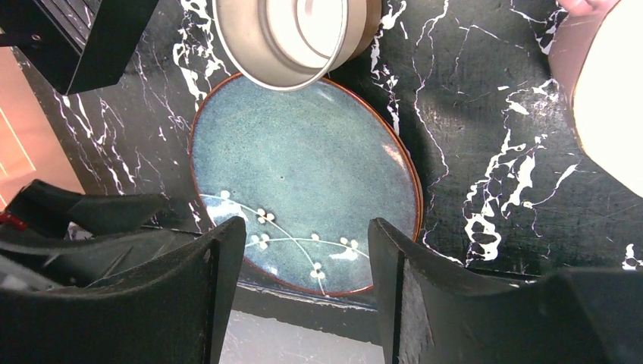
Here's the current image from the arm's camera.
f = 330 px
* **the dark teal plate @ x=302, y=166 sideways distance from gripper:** Left 0.008 m
